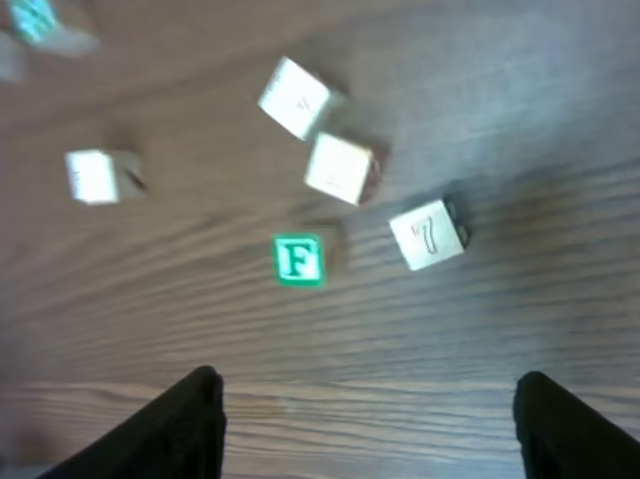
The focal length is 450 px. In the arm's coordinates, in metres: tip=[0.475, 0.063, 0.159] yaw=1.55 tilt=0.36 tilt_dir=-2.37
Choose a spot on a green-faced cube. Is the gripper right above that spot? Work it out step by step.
Green-faced cube: at (297, 247)
Spot straight below the gripper: (453, 253)
Offset right in the image: about -0.087 m
Offset up in the image: about -0.002 m
Image right, in the arm's axes = (cos(yaw), sin(yaw)) = (cos(1.55), sin(1.55)) = (0.021, 1.000)
Image up, in the arm's axes = (-sin(yaw), cos(yaw)) = (-1.000, 0.021)
Move = offset right * image right + offset up * image up = -0.087 * (0.021, 1.000) + (-0.002) * (-1.000, 0.021) = (0.000, -0.087) m
New position = tip + move = (0.475, 0.063) + (0.000, -0.087) = (0.475, -0.024) m
Distance to move = sqrt(0.000^2 + (-0.087)^2) = 0.087 m
Lined up (within 0.02 m)? 0.087 >= 0.02, so no
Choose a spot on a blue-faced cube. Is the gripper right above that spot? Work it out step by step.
Blue-faced cube: at (52, 21)
Spot straight below the gripper: (453, 253)
Offset right in the image: about -0.254 m
Offset up in the image: about 0.131 m
Image right, in the arm's axes = (cos(yaw), sin(yaw)) = (cos(1.55), sin(1.55)) = (0.021, 1.000)
Image up, in the arm's axes = (-sin(yaw), cos(yaw)) = (-1.000, 0.021)
Move = offset right * image right + offset up * image up = -0.254 * (0.021, 1.000) + 0.131 * (-1.000, 0.021) = (-0.136, -0.251) m
New position = tip + move = (0.475, 0.063) + (-0.136, -0.251) = (0.339, -0.188) m
Distance to move = sqrt((-0.136)^2 + (-0.251)^2) = 0.285 m
Lined up (within 0.02 m)? 0.285 >= 0.02, so no
